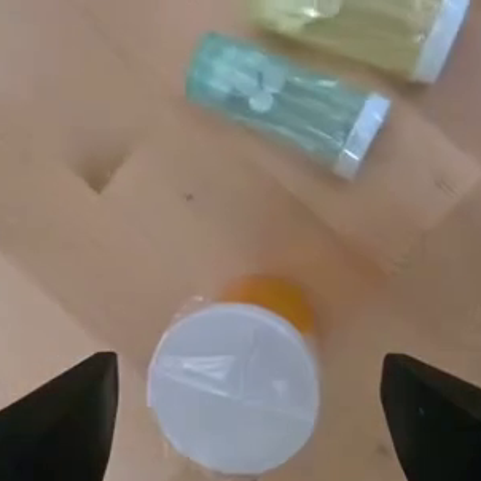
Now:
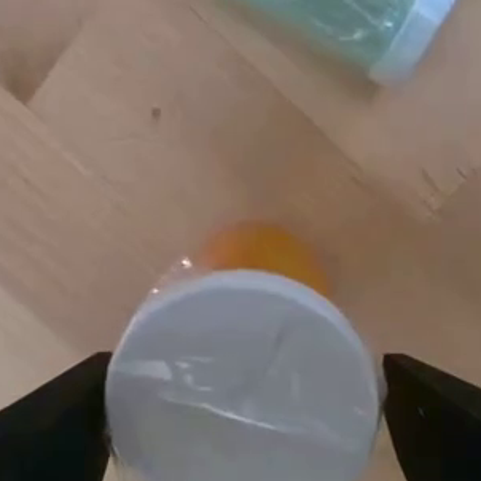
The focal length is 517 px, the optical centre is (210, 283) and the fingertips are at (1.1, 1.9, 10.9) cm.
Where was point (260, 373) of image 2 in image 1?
[242, 367]
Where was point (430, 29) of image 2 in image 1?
[365, 144]
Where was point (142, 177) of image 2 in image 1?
[179, 241]
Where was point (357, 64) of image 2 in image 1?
[325, 165]
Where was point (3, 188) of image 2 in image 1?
[81, 250]
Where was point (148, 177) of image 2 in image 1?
[183, 241]
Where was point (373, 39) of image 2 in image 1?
[330, 147]
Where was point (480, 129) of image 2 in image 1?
[424, 206]
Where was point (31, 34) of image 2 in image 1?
[104, 147]
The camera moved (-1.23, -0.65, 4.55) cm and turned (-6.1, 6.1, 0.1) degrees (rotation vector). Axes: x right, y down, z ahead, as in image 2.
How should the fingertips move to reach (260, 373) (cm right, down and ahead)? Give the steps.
Match in image 1: (242, 367)
Lens distortion: small
Without the rotation = (242, 367) rotated by (6.1, -6.1, -0.1) degrees = (187, 311)
Parallax in x = 187 - 260 = -73 px
Pixels from centre = 187 - 210 = -23 px
Depth = (focal length * move right - pixels from centre * move ahead) / parallax = (517 * (-1.23) - (-23) * 4.55) / (-73) = (-635.91 - (-104.65)) / (-73) = -531.26 / (-73) = 7.3 cm
Right of the camera = (x - centre x) * depth / focal length = (260 - 210) * 7.3 / 517 = 0.7 cm
Down from the camera = (y - centre y) * depth / focal length = (373 - 283) * 7.3 / 517 = 1.3 cm
From the fingertips = (right, down, depth) - fingertips = (0.7, 1.3, 7.3) - (1.1, 1.9, 10.9) = (-0.4, -0.6, -3.6) cm
Between the fingers? no
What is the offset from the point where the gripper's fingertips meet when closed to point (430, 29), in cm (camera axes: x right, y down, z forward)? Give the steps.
Match in image 1: (365, 144)
Lens distortion: small
Without the rotation = (365, 144) rotated by (6.1, -6.1, -0.1) degrees = (311, 87)
Parallax in x = 311 - 430 = -119 px
Pixels from centre = 311 - 210 = 101 px
Depth = (focal length * move right - pixels from centre * move ahead) / parallax = (517 * (-1.23) - 101 * 4.55) / (-119) = (-635.91 - 459.55) / (-119) = -1095.46 / (-119) = 9.2 cm
Right of the camera = (x - centre x) * depth / focal length = (430 - 210) * 9.2 / 517 = 3.9 cm
Down from the camera = (y - centre y) * depth / focal length = (29 - 283) * 9.2 / 517 = -4.5 cm
From the fingertips = (right, down, depth) - fingertips = (3.9, -4.5, 9.2) - (1.1, 1.9, 10.9) = (2.8, -6.4, -1.7) cm
Between the fingers? no
